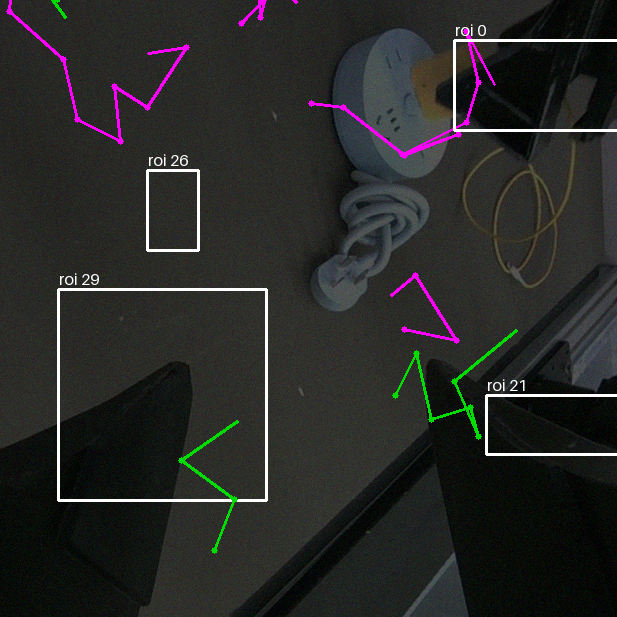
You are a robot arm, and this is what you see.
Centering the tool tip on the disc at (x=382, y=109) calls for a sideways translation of 4.9 centimetres right.
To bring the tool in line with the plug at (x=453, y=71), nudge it right.
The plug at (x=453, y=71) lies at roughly 33.0 centimetres from the camera.
